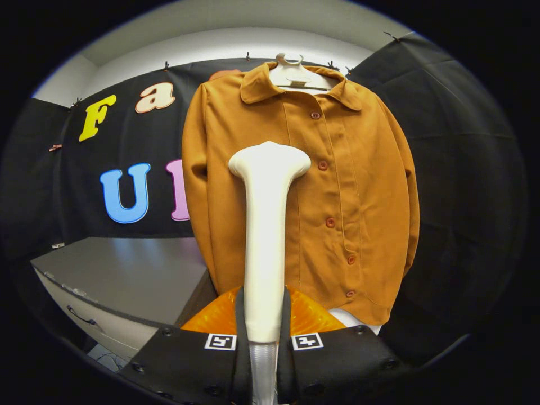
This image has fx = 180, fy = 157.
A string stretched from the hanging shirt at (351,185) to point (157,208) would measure 81.4cm.
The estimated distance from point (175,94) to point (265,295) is 107.6cm.
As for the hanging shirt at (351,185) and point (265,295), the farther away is the hanging shirt at (351,185).
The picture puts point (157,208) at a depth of 75.3cm.
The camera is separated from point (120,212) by 70.0cm.
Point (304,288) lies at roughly 27.0cm from the camera.
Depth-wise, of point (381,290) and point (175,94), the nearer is point (381,290).
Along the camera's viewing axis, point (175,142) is 75.0cm out.
